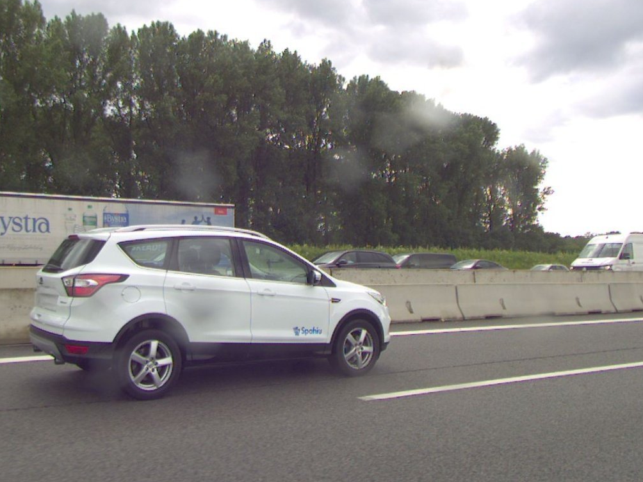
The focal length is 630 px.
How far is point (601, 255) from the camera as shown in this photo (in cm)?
3106

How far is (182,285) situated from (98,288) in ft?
2.95

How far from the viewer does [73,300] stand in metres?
5.56

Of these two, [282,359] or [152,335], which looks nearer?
[152,335]

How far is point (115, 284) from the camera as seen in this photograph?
581 cm

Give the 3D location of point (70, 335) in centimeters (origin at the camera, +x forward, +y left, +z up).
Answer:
(551, 230, -83)

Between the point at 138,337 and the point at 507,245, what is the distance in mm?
79648

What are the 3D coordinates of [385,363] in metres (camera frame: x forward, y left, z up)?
(8.47, -0.81, -1.54)

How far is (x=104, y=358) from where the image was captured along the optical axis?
5.68m

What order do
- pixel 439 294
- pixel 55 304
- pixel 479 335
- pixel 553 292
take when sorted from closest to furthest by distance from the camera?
pixel 55 304 → pixel 479 335 → pixel 439 294 → pixel 553 292

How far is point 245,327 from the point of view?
22.1 feet

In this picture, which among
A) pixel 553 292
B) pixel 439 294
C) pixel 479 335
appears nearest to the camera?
pixel 479 335

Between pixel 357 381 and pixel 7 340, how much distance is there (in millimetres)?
3837

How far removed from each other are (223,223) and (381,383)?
2479 cm

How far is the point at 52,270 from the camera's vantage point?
214 inches

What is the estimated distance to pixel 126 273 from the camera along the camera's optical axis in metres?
5.93

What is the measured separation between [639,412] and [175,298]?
178 inches

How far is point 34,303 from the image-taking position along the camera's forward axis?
209 inches

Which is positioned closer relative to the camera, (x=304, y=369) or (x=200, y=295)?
(x=200, y=295)

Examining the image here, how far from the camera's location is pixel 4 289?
5176 millimetres

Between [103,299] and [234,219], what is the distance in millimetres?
26161

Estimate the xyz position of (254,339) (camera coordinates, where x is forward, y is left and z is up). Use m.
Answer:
(6.84, 0.74, -1.03)
